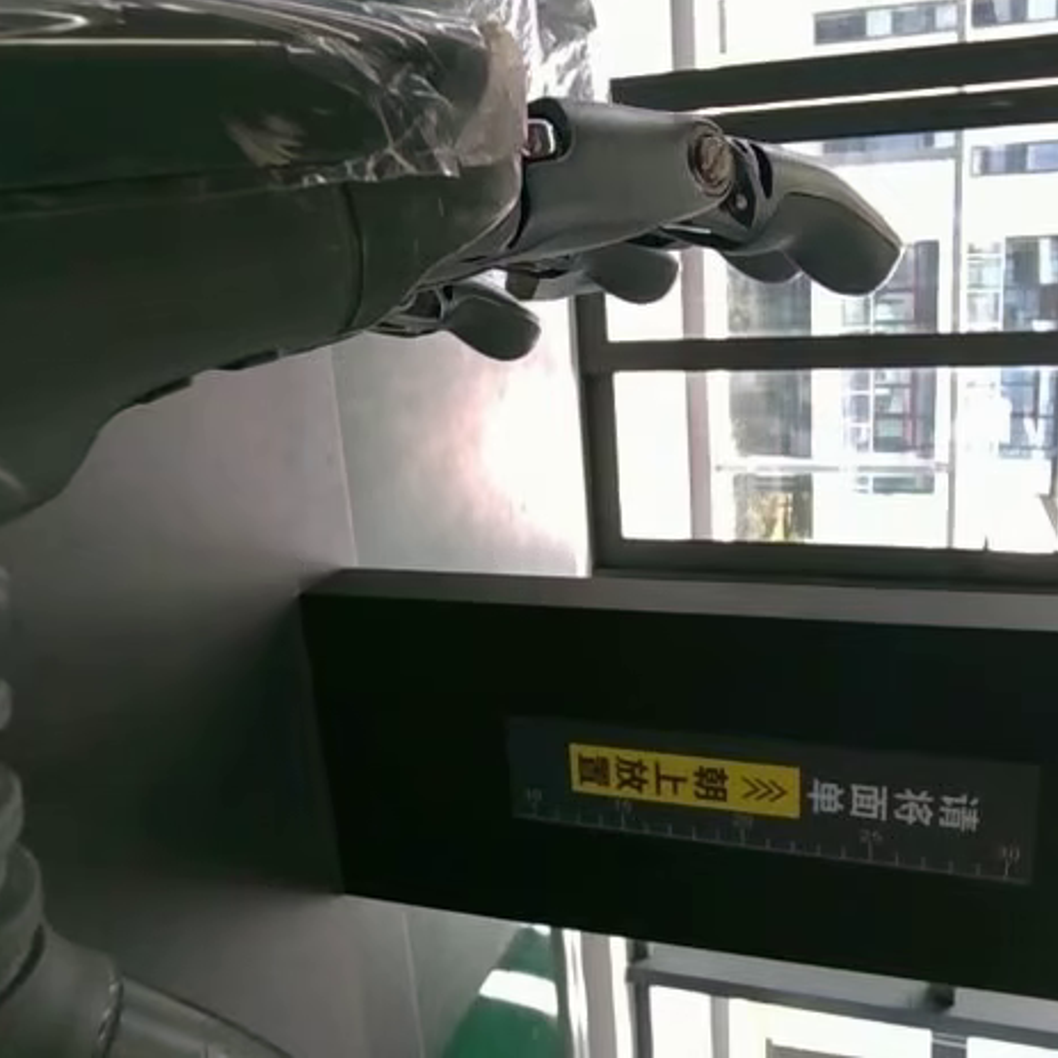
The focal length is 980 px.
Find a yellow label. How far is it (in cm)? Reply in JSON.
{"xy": [768, 794], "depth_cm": 36.7}
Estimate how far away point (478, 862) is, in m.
0.413
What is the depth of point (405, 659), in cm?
40.3
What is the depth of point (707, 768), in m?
0.372
